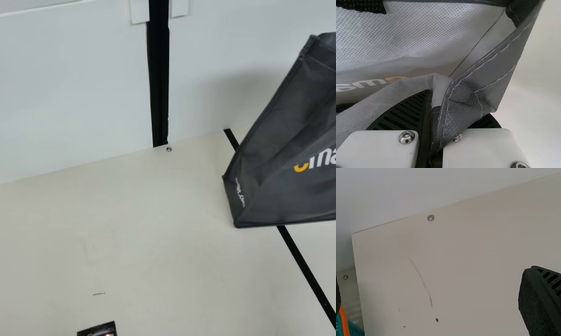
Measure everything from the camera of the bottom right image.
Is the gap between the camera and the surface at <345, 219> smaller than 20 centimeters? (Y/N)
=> N
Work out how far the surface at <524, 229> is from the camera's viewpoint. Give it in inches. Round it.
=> 20 inches
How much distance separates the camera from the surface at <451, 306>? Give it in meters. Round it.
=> 0.45 meters
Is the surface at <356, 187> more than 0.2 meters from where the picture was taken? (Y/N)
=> Y
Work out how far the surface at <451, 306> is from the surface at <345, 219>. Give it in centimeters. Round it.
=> 27 centimeters
